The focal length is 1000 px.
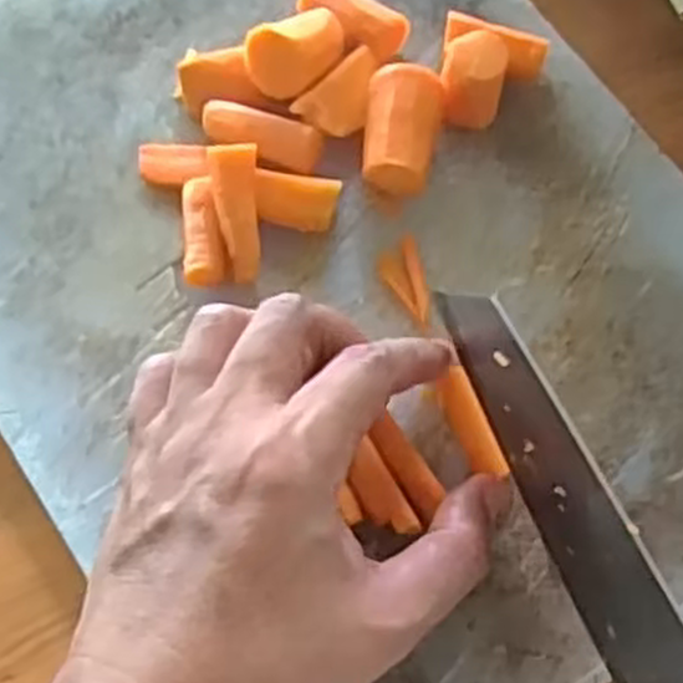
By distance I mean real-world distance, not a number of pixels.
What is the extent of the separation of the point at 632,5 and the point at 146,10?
7.67 inches

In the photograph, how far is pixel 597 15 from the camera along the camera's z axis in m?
0.418

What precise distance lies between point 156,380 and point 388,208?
112mm

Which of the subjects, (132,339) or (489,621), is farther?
(132,339)

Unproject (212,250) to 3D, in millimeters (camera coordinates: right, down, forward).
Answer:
(-43, -30, 352)

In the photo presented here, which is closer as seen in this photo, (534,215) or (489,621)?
(489,621)

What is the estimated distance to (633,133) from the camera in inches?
14.75

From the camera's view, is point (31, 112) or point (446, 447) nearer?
point (446, 447)

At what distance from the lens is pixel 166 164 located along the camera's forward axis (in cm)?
37.8

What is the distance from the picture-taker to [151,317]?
13.98 inches

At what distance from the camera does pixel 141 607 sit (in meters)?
0.260

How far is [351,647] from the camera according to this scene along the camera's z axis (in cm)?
26.2

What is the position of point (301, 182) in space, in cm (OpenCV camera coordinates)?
(-1.3, -5.4, 35.8)

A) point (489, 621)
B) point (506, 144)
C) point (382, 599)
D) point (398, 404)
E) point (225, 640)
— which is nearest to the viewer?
point (225, 640)

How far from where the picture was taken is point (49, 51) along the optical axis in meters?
0.407

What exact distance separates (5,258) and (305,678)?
191 mm

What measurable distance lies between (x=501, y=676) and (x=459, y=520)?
0.167 ft

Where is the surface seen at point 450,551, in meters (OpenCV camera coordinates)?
(0.032, 0.061, 0.283)

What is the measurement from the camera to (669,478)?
1.039ft

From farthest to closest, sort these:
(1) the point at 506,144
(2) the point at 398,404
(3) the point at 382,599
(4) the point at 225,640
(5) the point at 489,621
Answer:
1. (1) the point at 506,144
2. (2) the point at 398,404
3. (5) the point at 489,621
4. (3) the point at 382,599
5. (4) the point at 225,640

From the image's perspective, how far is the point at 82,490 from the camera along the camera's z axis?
32.7cm

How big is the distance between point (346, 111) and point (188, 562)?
185 mm

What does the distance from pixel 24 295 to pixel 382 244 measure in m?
0.124
